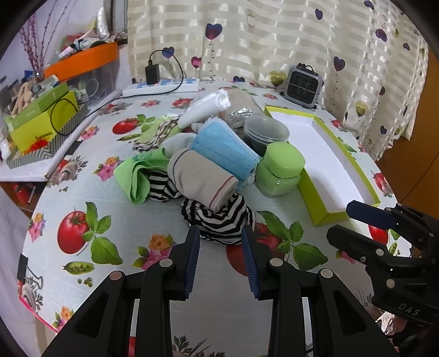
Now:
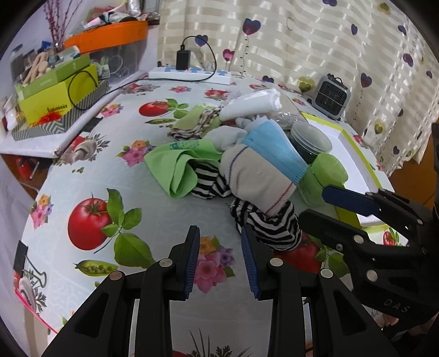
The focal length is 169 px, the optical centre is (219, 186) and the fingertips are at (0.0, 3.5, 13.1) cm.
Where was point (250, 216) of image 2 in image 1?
[197, 213]
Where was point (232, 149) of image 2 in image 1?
[176, 154]
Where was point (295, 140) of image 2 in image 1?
[247, 135]
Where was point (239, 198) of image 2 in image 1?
[188, 198]
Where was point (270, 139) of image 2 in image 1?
[216, 138]
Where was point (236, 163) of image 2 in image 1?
[177, 166]
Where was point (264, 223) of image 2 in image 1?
[207, 218]
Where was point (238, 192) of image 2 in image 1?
[184, 192]
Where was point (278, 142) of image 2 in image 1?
[226, 140]
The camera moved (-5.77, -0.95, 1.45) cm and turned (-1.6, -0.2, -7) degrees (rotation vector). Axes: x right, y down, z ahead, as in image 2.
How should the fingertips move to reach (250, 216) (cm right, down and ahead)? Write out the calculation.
In image 1: (197, 213)
Lens distortion: small
With the camera's turn undone = (197, 213) rotated by (1.6, 0.2, 7) degrees = (195, 205)
Shift in x = 195 - 250 = -55 px
Pixels from centre = 195 - 219 = -24 px
Depth = (focal length * move right - pixels from centre * move ahead) / shift = (169 * (-5.77) - (-24) * 1.45) / (-55) = (-975.13 - (-34.8)) / (-55) = -940.33 / (-55) = 17.1 cm
Right of the camera = (x - centre x) * depth / focal length = (250 - 219) * 17.1 / 169 = 3.1 cm
Down from the camera = (y - centre y) * depth / focal length = (216 - 186) * 17.1 / 169 = 3.0 cm
From the fingertips = (right, down, depth) - fingertips = (3.1, 3.0, 17.1) - (0.0, 3.5, 13.1) = (3.1, -0.5, 4.0) cm
Would the fingertips close on that exact spot? no
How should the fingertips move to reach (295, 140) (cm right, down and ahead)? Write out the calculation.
In image 1: (247, 135)
Lens distortion: too large to triangulate
Depth ≈ 21.6 cm
Right of the camera ≈ 10.7 cm
Down from the camera ≈ -6.6 cm
From the fingertips = (right, down, depth) - fingertips = (10.7, -6.6, 21.6) - (0.0, 3.5, 13.1) = (10.7, -10.1, 8.5) cm
Would the fingertips close on that exact spot? no
